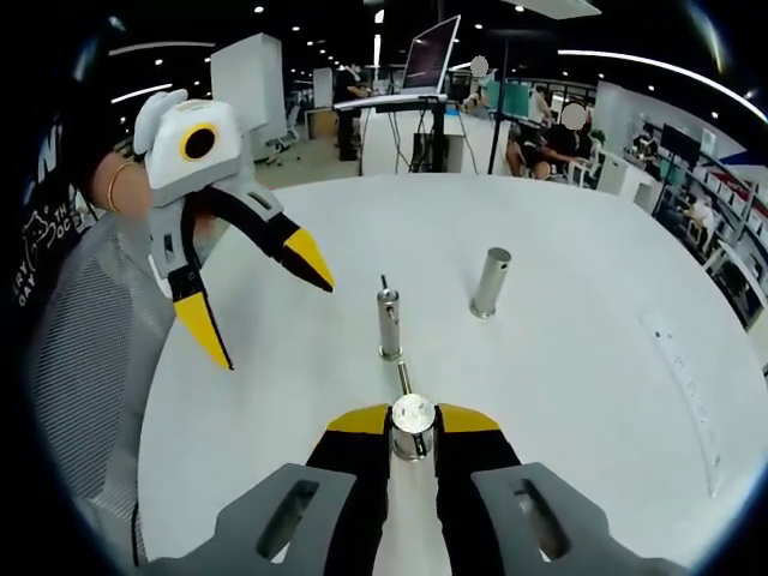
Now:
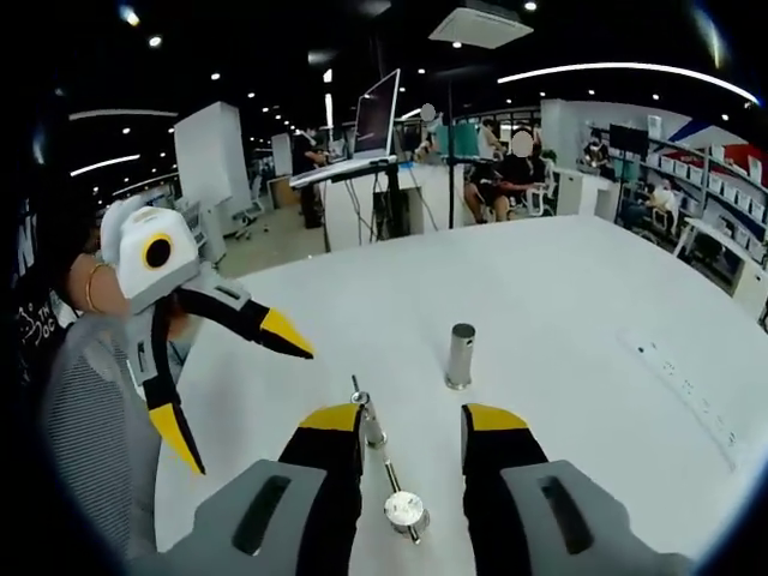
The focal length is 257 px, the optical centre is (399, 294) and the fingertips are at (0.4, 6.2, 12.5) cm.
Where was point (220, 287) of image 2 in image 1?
[253, 194]
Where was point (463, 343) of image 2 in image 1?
[498, 266]
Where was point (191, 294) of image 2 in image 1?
[222, 195]
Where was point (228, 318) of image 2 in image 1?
[254, 229]
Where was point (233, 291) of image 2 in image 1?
[265, 200]
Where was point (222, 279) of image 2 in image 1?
[258, 185]
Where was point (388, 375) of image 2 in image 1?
[414, 292]
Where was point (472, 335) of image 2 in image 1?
[507, 260]
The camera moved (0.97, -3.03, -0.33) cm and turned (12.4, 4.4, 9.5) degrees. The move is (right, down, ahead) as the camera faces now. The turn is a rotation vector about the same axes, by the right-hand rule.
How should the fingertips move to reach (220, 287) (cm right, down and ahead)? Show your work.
Match in image 1: (253, 194)
Lens distortion: too large to triangulate
Estimated depth ~ 17.8 cm
Right of the camera ~ -15.2 cm
Down from the camera ~ -0.6 cm
From the fingertips = (right, down, depth) - fingertips = (-15.2, -0.6, 17.8) - (0.4, 6.2, 12.5) = (-15.6, -6.8, 5.3) cm
Between the fingers? no
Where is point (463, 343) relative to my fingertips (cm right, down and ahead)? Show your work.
Match in image 1: (498, 266)
Lens distortion: too large to triangulate
Estimated depth ~ 19.8 cm
Right of the camera ~ 5.1 cm
Down from the camera ~ 3.9 cm
From the fingertips = (right, down, depth) - fingertips = (5.1, 3.9, 19.8) - (0.4, 6.2, 12.5) = (4.7, -2.3, 7.3) cm
Between the fingers? no
